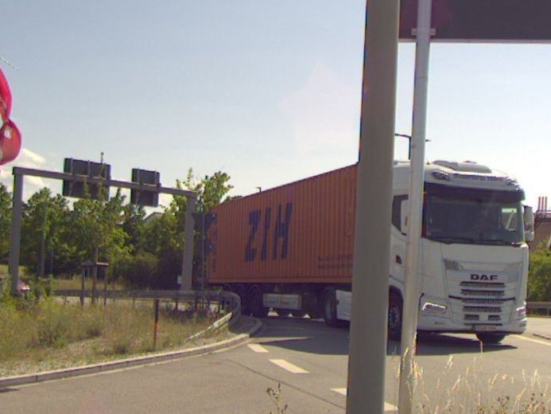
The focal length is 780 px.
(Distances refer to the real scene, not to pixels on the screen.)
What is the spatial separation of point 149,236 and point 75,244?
8269 mm

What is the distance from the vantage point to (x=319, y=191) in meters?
21.4

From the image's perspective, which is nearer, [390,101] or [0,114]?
[390,101]

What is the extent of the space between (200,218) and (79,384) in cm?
1694

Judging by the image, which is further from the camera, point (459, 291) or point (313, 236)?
point (313, 236)

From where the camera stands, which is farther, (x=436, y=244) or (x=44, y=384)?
(x=436, y=244)

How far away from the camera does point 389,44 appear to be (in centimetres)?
334

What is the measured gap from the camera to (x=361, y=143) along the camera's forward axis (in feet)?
10.4

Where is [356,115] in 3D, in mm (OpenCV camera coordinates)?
(324, -355, 3211)

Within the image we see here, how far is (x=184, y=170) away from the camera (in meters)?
67.8

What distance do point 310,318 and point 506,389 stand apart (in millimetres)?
12377

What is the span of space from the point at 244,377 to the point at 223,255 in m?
18.8

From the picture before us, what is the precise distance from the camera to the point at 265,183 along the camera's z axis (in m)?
24.8

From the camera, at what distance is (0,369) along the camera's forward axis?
922 centimetres

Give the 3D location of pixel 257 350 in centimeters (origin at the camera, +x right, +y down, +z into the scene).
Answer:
(-31, 222, 1243)

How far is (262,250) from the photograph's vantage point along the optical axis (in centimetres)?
2493

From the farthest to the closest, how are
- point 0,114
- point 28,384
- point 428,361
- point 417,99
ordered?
point 0,114, point 428,361, point 28,384, point 417,99

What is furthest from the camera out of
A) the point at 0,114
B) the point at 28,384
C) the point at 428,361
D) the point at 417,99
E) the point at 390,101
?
the point at 0,114

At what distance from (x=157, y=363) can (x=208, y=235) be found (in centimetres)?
1904

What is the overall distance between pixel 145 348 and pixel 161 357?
3.17 ft

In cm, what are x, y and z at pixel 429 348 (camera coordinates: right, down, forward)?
(271, 241, 1384)

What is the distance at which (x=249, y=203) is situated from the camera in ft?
85.6

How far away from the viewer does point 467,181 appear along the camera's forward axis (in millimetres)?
16699
